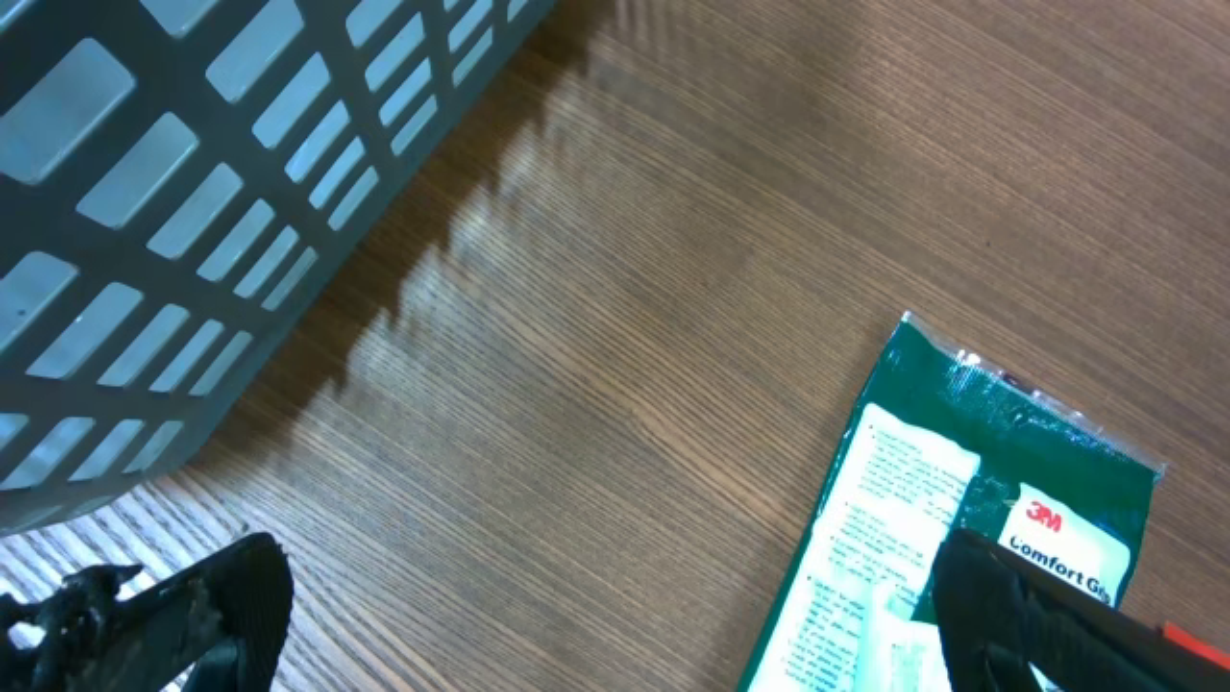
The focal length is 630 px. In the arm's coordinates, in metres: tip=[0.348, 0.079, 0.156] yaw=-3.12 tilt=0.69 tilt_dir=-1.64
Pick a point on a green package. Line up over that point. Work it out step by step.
Green package: at (967, 452)
Spot straight below the gripper: (585, 519)
Gap right in the picture ≈ 0.162 m
Gap up in the picture ≈ 0.028 m
Picture right, in the arm's axes = (cos(yaw), sin(yaw)) = (cos(-3.12), sin(-3.12)) = (-1.000, -0.022)
Picture up, in the arm's axes = (-sin(yaw), cos(yaw)) = (0.022, -1.000)
Move = gap right × picture right + gap up × picture up = 0.162 × (-1.000, -0.022) + 0.028 × (0.022, -1.000) = (-0.161, -0.032) m
Goal = tip + move = (0.348, 0.079) + (-0.161, -0.032) = (0.187, 0.047) m
Length of the move = √((-0.161)² + (-0.032)²) = 0.164 m
Lined up already (within 0.02 m)? 0.164 ≥ 0.02, so no
